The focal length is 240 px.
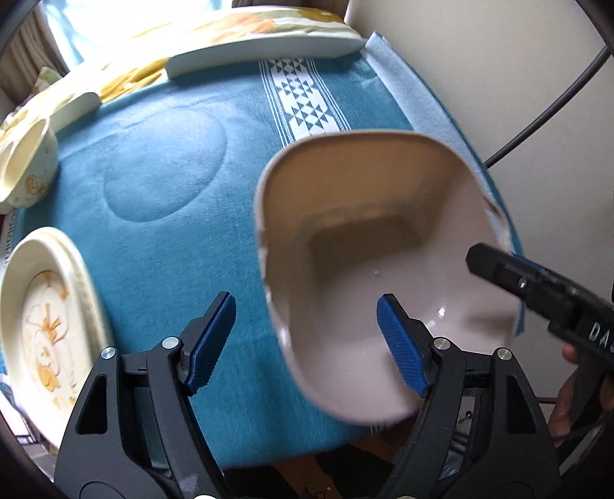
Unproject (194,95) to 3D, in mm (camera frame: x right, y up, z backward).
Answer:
(-122, 152, -200)

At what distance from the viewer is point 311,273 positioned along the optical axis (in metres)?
0.149

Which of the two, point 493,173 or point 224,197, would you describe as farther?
point 493,173

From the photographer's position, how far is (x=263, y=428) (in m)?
0.111

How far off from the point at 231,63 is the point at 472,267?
12.37 inches

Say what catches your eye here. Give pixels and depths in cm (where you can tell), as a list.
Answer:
- blue cloth [173,173]: 16.6 cm
- wall [499,77]
- squarish beige bowl [368,246]: 16.0 cm
- white rectangular dish [269,48]: 21.8 cm
- small cream bowl [27,173]

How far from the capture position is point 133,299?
0.419ft

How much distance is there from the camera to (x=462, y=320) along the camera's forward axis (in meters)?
0.127

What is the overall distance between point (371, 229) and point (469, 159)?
4.44 inches

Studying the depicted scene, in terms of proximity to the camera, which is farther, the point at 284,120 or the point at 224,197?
the point at 284,120

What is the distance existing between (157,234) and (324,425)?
17.5cm

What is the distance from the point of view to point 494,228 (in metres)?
0.113

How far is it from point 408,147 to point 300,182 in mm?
71

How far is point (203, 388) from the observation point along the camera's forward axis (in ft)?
0.378

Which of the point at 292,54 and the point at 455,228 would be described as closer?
the point at 455,228

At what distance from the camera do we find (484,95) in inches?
15.98

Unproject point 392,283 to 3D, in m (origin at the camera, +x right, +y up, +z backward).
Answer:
(0.058, -0.032, -0.153)

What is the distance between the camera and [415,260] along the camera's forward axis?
0.525 ft
